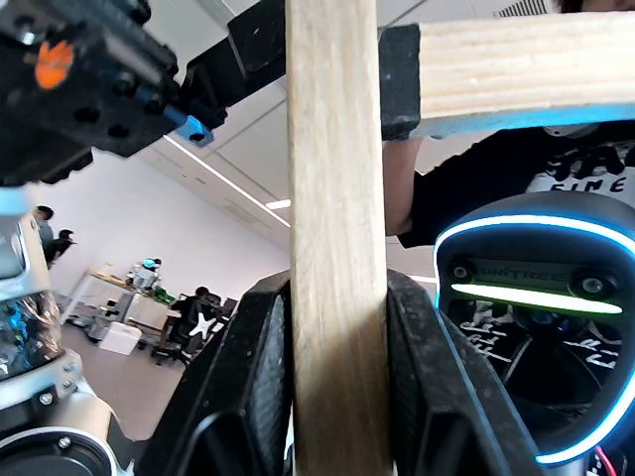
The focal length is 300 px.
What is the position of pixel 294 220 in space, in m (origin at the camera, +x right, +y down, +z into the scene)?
(-0.008, -0.009, 0.074)

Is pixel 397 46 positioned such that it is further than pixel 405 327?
Yes

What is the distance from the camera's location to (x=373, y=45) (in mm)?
79

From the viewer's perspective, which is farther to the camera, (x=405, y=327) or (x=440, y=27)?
(x=440, y=27)

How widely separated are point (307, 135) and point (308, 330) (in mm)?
49

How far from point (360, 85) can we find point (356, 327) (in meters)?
0.063

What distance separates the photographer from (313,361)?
2.77 inches

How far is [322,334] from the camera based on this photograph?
0.233ft

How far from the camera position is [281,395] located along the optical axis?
6.6 cm

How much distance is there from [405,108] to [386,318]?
57mm

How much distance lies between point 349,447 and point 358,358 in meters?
0.020

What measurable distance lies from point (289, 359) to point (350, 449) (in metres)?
0.025

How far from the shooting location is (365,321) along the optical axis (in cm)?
7.1

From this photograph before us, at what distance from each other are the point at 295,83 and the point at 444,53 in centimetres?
4.2

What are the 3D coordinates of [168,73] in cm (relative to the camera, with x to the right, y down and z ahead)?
(-5.6, -6.4, 10.5)

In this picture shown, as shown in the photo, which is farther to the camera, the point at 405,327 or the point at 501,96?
the point at 501,96

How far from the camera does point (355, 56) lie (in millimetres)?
79

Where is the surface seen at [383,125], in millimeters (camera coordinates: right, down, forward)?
(15, -37, 84)

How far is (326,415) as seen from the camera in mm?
70

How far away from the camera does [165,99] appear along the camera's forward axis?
0.102 m

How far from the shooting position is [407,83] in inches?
3.23
